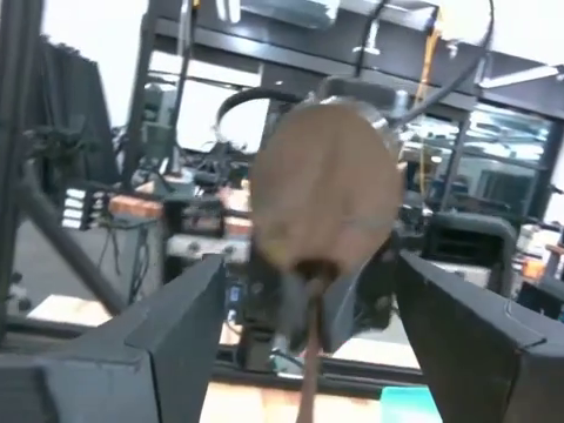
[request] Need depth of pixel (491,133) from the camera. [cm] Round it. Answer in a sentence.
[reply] The distance between the lens and pixel (491,133) is 466 cm.
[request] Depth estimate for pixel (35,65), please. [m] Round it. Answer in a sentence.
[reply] The camera sees pixel (35,65) at a depth of 0.45 m.
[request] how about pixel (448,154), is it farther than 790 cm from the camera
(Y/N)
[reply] N
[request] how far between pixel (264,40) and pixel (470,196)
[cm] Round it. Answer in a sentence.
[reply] Pixel (470,196) lies at a distance from pixel (264,40) of about 311 cm.
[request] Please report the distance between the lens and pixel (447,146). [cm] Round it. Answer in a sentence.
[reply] Pixel (447,146) is at a depth of 464 cm.
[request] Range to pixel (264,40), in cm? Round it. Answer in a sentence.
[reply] The distance between the lens and pixel (264,40) is 386 cm.
